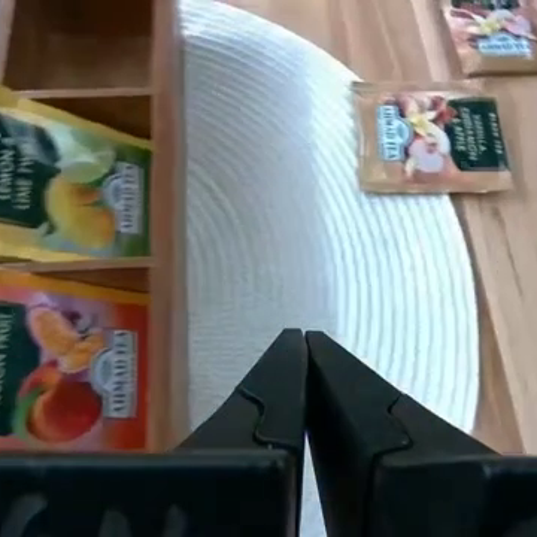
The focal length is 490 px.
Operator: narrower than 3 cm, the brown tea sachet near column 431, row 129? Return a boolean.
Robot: false
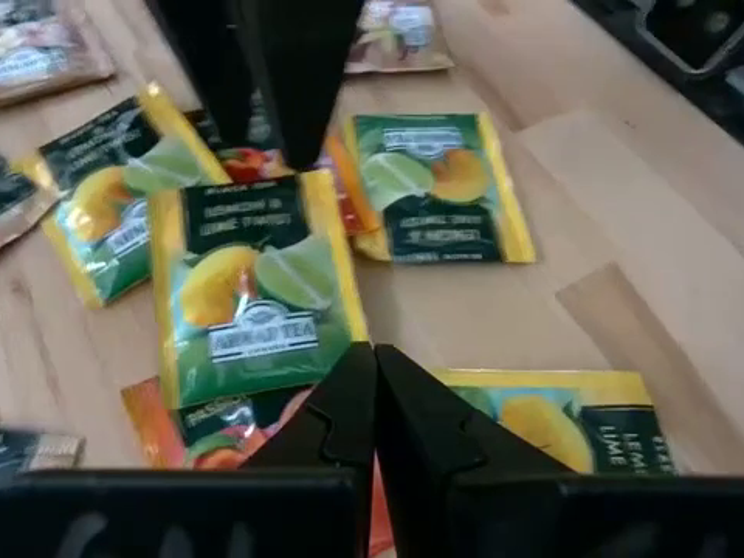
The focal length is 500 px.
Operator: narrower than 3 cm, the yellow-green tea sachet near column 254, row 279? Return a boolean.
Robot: false
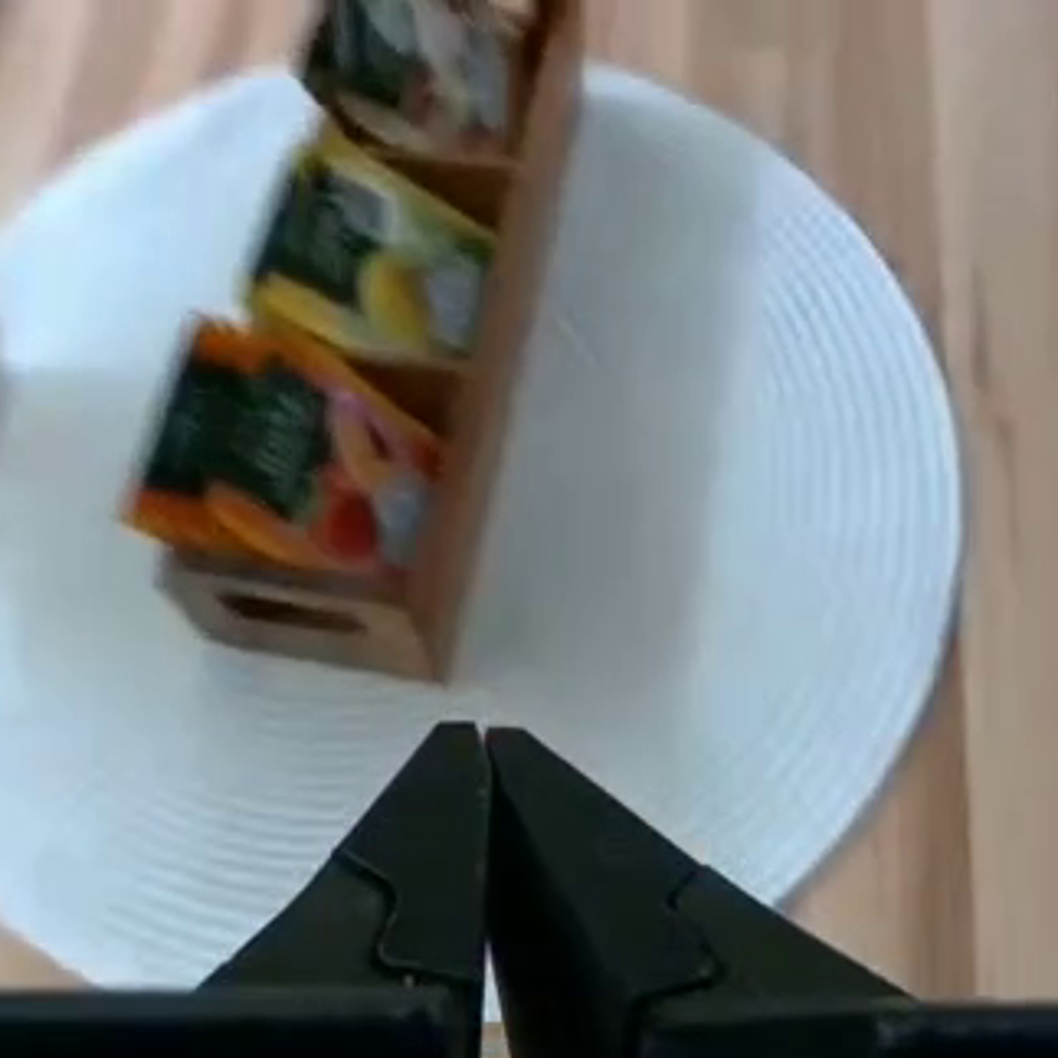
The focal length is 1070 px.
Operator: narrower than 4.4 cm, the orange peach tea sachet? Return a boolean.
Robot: false
